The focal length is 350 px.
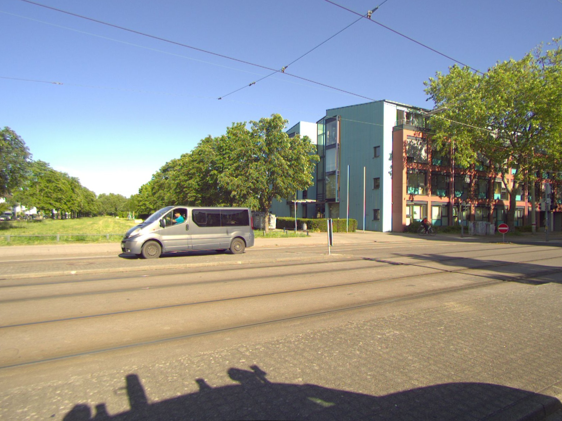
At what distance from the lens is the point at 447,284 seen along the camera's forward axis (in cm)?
766

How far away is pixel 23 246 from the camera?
47.2 ft

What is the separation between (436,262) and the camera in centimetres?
1100

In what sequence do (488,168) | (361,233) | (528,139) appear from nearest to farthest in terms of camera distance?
(361,233)
(528,139)
(488,168)

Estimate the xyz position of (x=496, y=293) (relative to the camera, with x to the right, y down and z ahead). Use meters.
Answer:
(3.82, 1.42, 6.33)

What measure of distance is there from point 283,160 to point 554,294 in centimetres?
1991

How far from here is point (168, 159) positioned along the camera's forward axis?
56.4m

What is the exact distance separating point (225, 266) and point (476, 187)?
41.6m

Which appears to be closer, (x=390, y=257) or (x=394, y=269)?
(x=394, y=269)

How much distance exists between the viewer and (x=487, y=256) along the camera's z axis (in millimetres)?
12806

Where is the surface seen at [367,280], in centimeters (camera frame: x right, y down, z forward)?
(195, 152, 793)

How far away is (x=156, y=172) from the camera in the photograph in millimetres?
55223

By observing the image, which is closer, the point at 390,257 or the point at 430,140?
the point at 390,257

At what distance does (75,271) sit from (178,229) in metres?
4.97

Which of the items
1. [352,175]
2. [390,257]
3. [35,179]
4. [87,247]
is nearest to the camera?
[390,257]

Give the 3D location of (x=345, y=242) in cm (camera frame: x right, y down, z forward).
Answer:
(369, 179, 2010)

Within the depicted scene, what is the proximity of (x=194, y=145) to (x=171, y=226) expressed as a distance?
32.0 m

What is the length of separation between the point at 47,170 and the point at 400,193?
225ft

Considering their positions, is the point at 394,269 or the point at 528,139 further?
the point at 528,139

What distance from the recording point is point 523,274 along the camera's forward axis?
926cm

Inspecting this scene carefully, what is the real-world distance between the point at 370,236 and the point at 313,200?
71.7 feet

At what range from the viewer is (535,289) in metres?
6.70

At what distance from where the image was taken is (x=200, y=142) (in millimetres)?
39531
